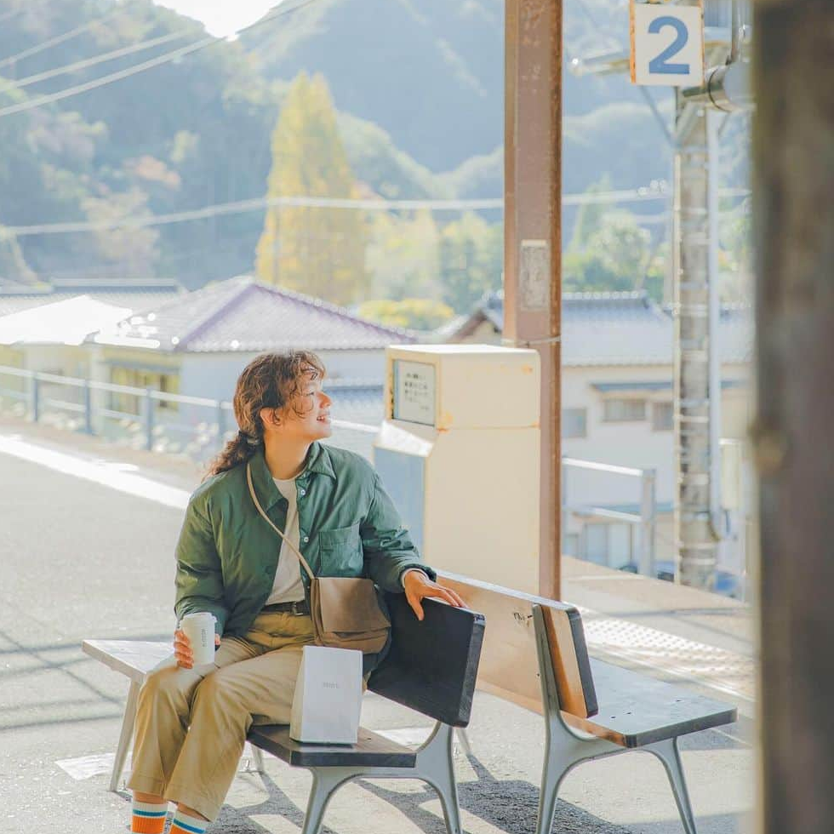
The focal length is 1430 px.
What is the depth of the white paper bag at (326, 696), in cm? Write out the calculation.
Edges: (326, 647), (326, 746)
True size ≈ 22.5 cm
Size in pixels = 746 − 647 = 99 px
Depth = focal length × true size ÷ size in pixels = 1430 × 22.5 ÷ 99 = 325.0 cm
